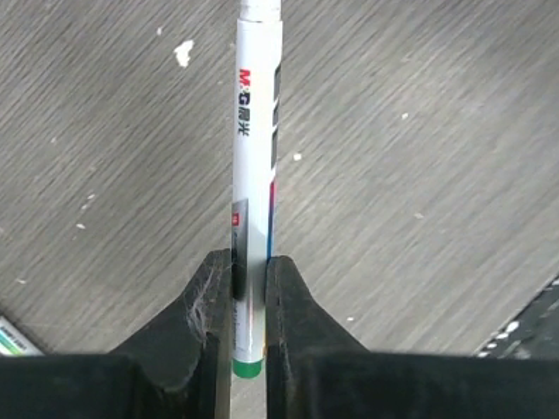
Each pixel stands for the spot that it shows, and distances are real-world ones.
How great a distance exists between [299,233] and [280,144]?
3.9 cm

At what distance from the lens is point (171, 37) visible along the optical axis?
0.217 meters

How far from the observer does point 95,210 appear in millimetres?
225

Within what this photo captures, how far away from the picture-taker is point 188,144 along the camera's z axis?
0.743ft

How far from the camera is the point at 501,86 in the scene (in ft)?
0.799

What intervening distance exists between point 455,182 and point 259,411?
0.136 meters

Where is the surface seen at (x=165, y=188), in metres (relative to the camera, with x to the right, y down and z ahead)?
(-0.047, -0.009, 0.228)

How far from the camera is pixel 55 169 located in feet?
0.721

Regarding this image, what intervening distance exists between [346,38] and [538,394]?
211mm

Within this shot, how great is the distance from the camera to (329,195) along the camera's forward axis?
240mm

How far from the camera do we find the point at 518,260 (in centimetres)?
26.1

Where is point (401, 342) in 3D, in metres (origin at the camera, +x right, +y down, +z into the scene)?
(0.056, 0.061, 0.259)

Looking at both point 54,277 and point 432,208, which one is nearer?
point 54,277

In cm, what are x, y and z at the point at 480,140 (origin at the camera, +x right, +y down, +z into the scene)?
(8.8, -3.0, 24.7)

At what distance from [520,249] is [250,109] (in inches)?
7.23

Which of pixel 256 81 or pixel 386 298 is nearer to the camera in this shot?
pixel 256 81

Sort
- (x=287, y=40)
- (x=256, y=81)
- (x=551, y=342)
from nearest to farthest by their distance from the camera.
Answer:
(x=256, y=81) → (x=287, y=40) → (x=551, y=342)

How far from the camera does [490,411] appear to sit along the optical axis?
1.34 inches

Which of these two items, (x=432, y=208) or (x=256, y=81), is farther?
(x=432, y=208)

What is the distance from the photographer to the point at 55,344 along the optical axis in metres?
0.233

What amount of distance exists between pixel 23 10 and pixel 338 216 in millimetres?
152

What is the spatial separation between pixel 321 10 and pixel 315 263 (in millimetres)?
106

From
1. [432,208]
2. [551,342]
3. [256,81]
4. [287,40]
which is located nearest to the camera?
[256,81]
